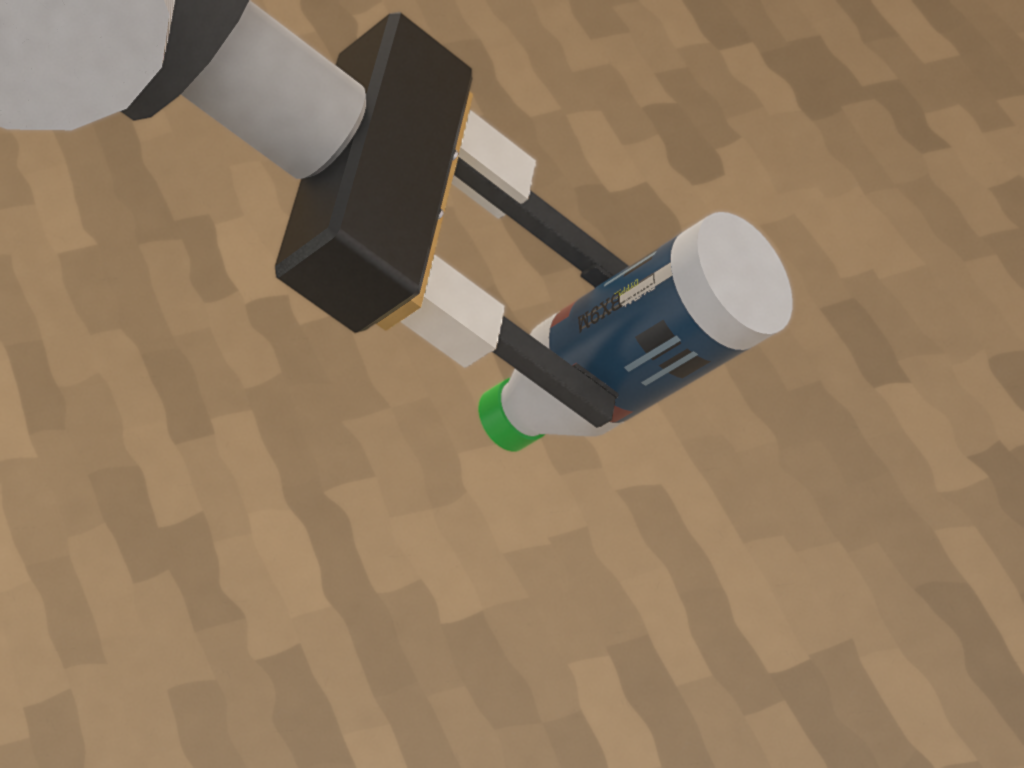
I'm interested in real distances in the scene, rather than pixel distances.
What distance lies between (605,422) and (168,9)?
0.258 metres

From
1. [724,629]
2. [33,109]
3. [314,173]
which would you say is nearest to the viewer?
[33,109]

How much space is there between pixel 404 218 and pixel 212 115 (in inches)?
3.28

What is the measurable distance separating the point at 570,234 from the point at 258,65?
0.566ft

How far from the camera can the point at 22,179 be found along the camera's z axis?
116.96 inches

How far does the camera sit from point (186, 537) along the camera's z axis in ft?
8.380

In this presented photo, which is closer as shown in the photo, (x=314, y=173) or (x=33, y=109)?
(x=33, y=109)

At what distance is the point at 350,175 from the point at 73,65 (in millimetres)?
115

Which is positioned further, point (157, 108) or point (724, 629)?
point (724, 629)

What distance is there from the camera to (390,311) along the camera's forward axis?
0.962m

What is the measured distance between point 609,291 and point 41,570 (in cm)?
159.6

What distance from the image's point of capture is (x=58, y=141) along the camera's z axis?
119.01 inches

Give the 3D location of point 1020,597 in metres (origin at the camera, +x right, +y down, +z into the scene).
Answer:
(0.503, 0.211, 2.490)

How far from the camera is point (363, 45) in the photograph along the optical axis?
3.344 feet

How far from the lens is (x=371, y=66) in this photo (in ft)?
3.273

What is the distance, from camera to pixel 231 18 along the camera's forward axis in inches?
36.23

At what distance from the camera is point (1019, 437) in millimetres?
2652

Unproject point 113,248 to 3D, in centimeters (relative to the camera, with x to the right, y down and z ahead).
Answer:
(-45.6, -15.5, 288.0)

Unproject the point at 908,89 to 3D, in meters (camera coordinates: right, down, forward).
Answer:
(0.487, -0.361, 3.089)

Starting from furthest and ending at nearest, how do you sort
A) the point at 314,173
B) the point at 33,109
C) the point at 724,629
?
the point at 724,629 > the point at 314,173 > the point at 33,109

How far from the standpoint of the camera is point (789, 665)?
242.9cm

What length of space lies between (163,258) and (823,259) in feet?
2.464

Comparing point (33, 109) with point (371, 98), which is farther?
point (371, 98)
